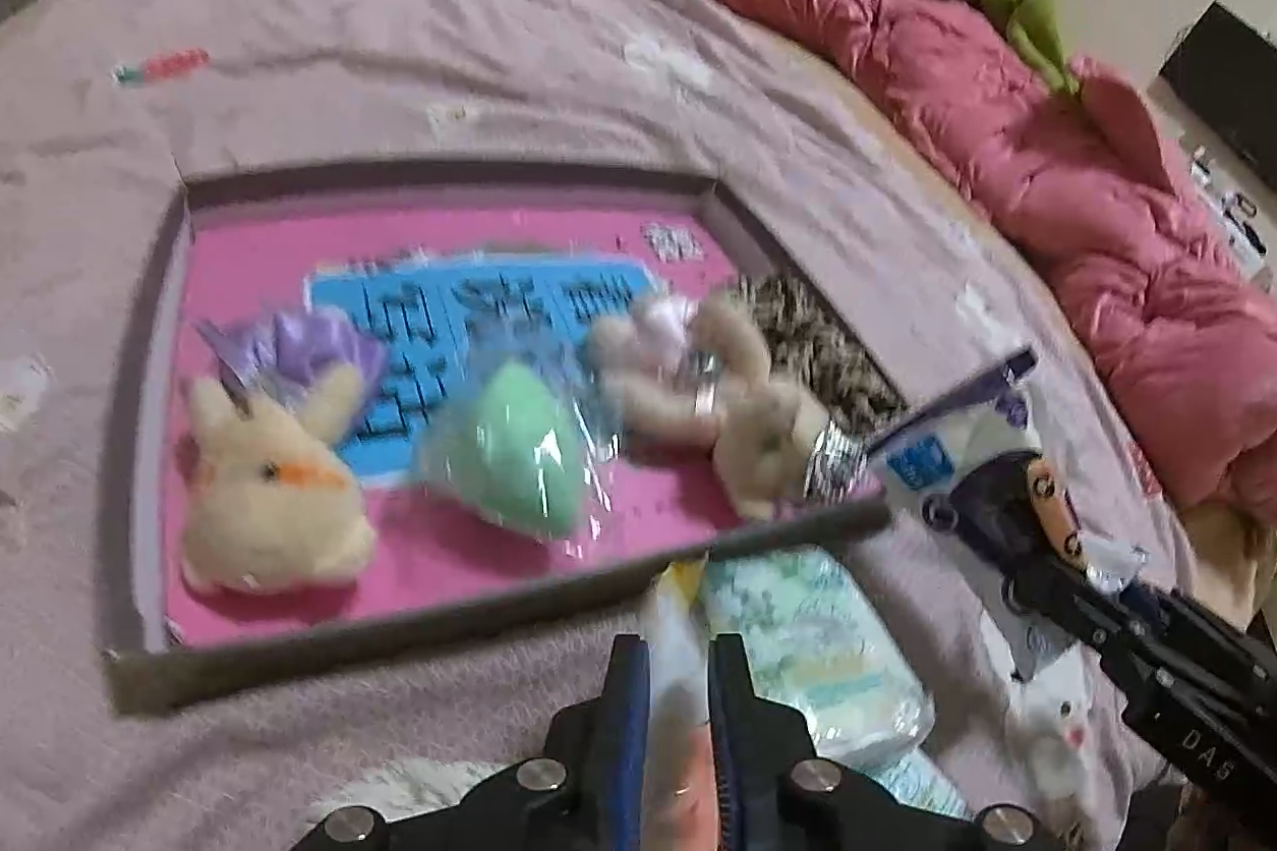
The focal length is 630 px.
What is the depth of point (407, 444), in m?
0.196
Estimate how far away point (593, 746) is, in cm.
8.7
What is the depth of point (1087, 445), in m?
0.405
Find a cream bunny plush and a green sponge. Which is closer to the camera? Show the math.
Cream bunny plush: pixel (279, 512), depth ≈ 13.5 cm
Green sponge: pixel (511, 448), depth ≈ 17.0 cm
Depths: 13.5 < 17.0
Closer: cream bunny plush
